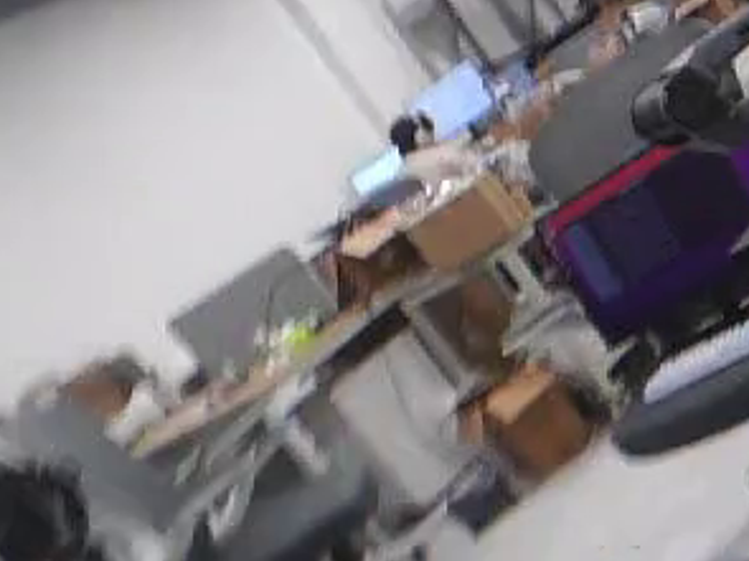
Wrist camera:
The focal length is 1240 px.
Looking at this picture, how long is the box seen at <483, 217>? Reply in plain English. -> The longest measurement of the box seen at <483, 217> is around 0.34 meters.
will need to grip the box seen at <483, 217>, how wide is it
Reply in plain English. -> The estimated width of the box seen at <483, 217> is 0.21 meters.
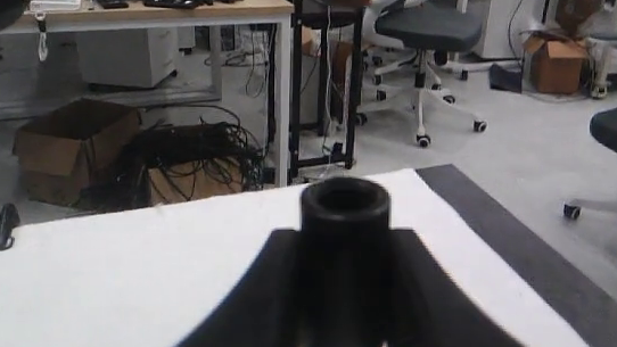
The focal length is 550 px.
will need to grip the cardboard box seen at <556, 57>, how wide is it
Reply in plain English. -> The estimated width of the cardboard box seen at <556, 57> is 0.30 meters.
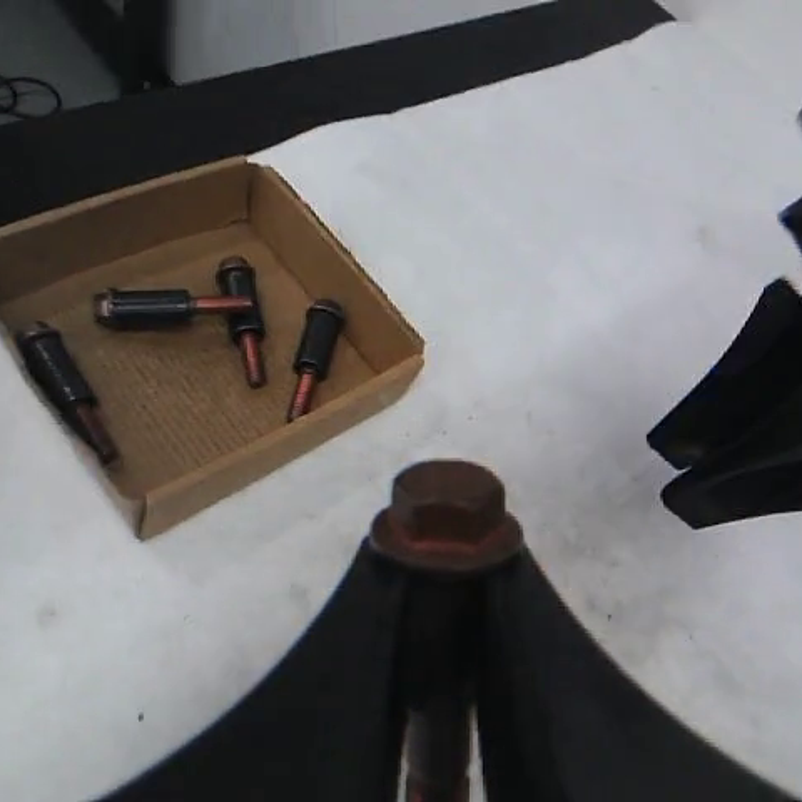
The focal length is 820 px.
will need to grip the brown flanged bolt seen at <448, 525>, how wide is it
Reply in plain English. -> The estimated width of the brown flanged bolt seen at <448, 525> is 0.02 meters.
